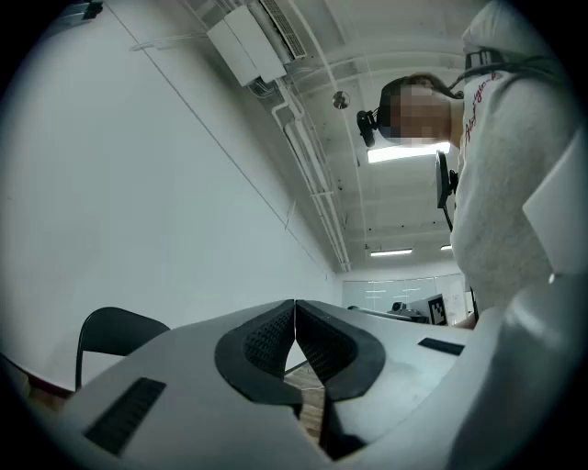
[request] distance from camera to the point at <329, 222> in m? Reply in plain English.
[reply] About 2.35 m.
[request] Compare the depth of the point at <320, 133> and the point at <257, 188>; which is closer to the camera? Reply in plain English.
[reply] The point at <257, 188>, I think.
[request] Estimate how far from the lens the point at <329, 268> is. (in m) Reply in plain English.
[reply] The depth is 3.37 m.
[request] Is the point at <371, 188> in front of the point at <258, 302>, as seen from the camera?
[reply] No
[request] Taking depth into account, what's the distance between the point at <320, 200> and the point at <320, 133> in m? Reply in plain English.
[reply] My estimate is 1.11 m.
[request] Give the depth of the point at <320, 200> relative to the camera. (in m) Reply in plain English.
[reply] It's roughly 2.02 m from the lens.
[request] Please give distance of the point at <258, 302> from the point at <329, 222>. (in m) Reply in plain English.
[reply] About 1.70 m, straight-line.
